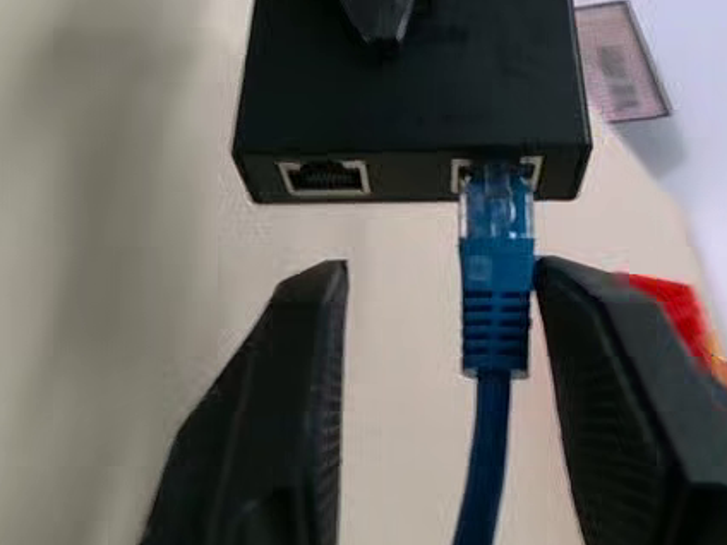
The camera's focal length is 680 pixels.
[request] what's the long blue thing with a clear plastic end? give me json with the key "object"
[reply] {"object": "ethernet cable"}
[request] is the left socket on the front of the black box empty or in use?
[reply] the left socket is empty.
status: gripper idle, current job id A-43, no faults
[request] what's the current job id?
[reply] the current job id is A-43.
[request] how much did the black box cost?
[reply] i can't tell what the black box cost from a photo.
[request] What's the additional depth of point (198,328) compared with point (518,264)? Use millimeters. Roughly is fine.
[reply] 128
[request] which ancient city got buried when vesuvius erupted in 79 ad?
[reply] pompeii (herculaneum too)
